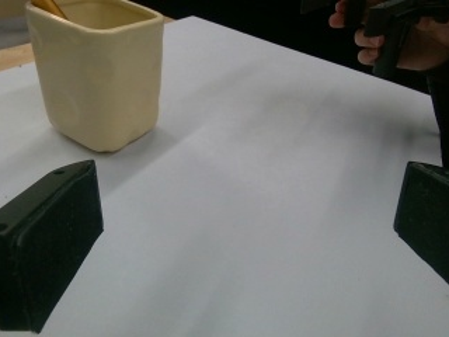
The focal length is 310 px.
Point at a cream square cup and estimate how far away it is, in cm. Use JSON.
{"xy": [97, 48], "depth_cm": 21.0}
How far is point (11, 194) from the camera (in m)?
0.228
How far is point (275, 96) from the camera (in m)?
0.422
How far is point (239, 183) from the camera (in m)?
0.280
